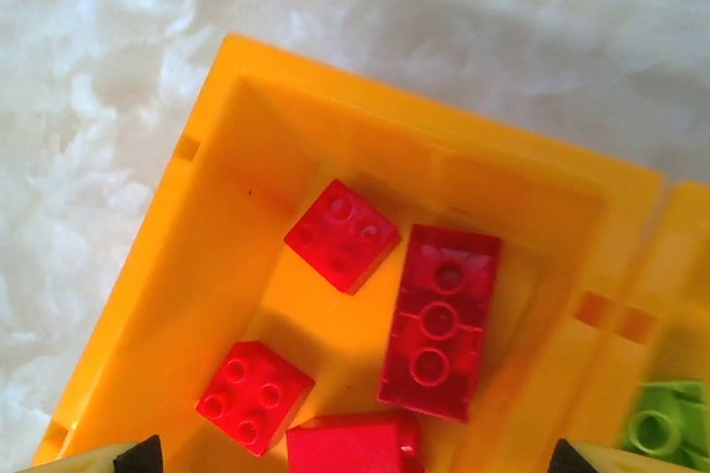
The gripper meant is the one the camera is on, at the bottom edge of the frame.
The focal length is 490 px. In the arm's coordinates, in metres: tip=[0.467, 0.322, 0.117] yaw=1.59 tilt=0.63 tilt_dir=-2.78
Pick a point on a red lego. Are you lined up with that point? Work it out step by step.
Red lego: pixel (343, 235)
Spot straight below the gripper: (405, 415)
Error right in the picture ≈ -0.022 m
Error up in the picture ≈ 0.064 m
Picture right, in the arm's axes = (cos(yaw), sin(yaw)) = (cos(1.59), sin(1.59)) = (-0.019, 1.000)
Picture up, in the arm's axes = (-sin(yaw), cos(yaw)) = (-1.000, -0.019)
Move = error right × picture right + error up × picture up = -0.022 × (-0.019, 1.000) + 0.064 × (-1.000, -0.019) = (-0.064, -0.023) m
Target = tip + move = (0.467, 0.322) + (-0.064, -0.023) = (0.403, 0.299) m
Distance to move = √((-0.064)² + (-0.023)²) = 0.068 m
Lined up (within 0.02 m)? 0.068 ≥ 0.02, so no
